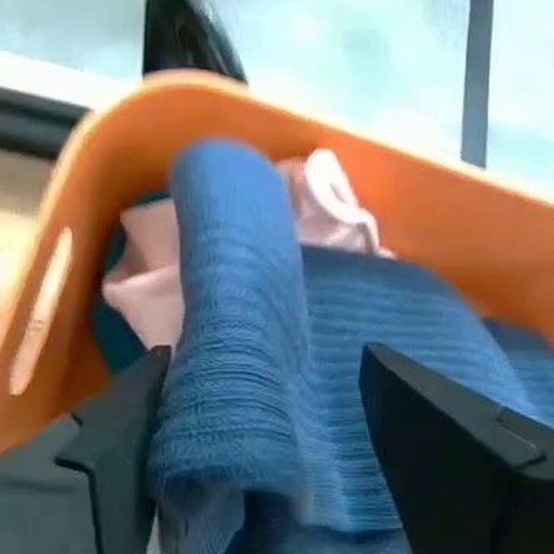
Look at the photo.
gripper move to the pale pink cloth @ (333, 194) (L/R, U/D, F/B) (inches; count right and down and forward as positive) ... [0.8, -1.1, 1.9]
gripper move to the coral tub @ (42, 293) (L/R, U/D, F/B) (inches; count right and down and forward as positive) ... [-2.4, -0.2, 1.1]
gripper move to the blue knitted cloth @ (242, 263) (L/R, U/D, F/B) (inches; use signs: + is right and down and forward) ... [-0.3, -0.8, 0.2]
